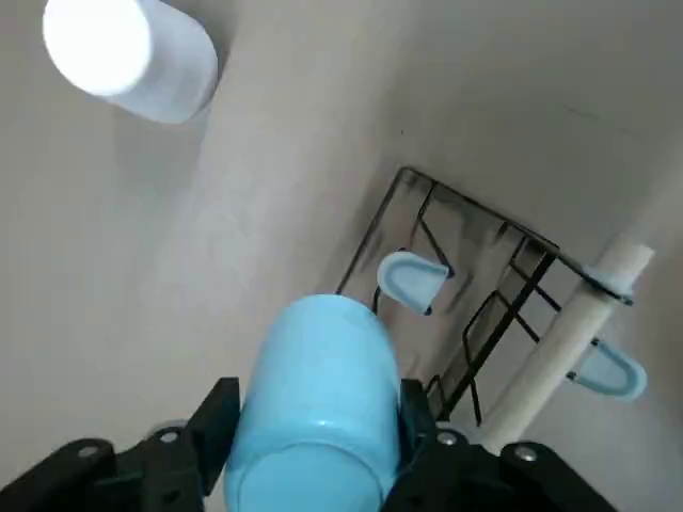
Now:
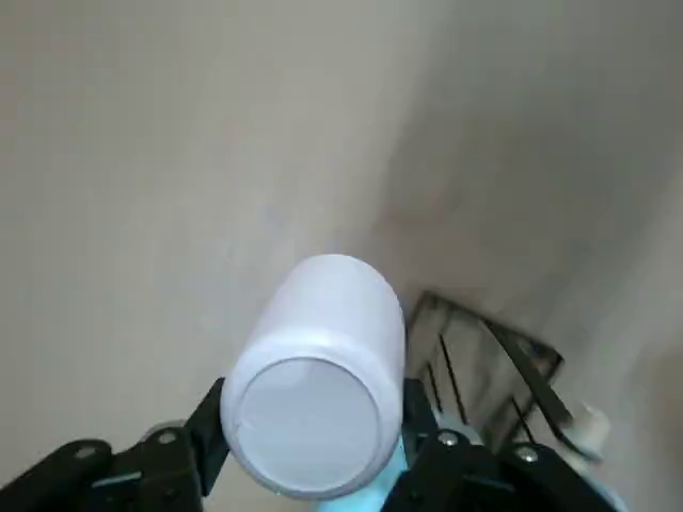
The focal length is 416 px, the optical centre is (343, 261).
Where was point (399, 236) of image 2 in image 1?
[379, 89]
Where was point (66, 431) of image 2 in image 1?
out of view
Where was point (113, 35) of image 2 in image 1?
out of view
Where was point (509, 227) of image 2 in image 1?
[511, 87]
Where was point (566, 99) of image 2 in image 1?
out of view
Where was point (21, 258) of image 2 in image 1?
out of view
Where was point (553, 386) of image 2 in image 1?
[542, 283]
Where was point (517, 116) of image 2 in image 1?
out of view
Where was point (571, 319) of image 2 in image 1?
[571, 205]
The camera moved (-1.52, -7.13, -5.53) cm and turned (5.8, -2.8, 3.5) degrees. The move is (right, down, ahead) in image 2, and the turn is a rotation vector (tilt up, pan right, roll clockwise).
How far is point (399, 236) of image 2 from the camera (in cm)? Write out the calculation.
Match in image 1: (379, 89)
Lens distortion: small
Without the rotation = (379, 89) rotated by (-5.8, 2.8, -3.5) degrees = (389, 133)
Disparity in y = 133 - 236 = -103 px
Pixels from centre = 133 - 261 = -128 px
Depth = (focal length × move down - pixels from centre × move ahead) / disparity = (416 × (-7.13) - (-128) × (-5.53)) / (-103) = (-2966.08 - 707.84) / (-103) = -3673.92 / (-103) = 35.7 cm
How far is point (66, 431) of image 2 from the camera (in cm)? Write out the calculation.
Match in image 1: out of view, so can't triangulate
Estimated depth ≈ 40.2 cm
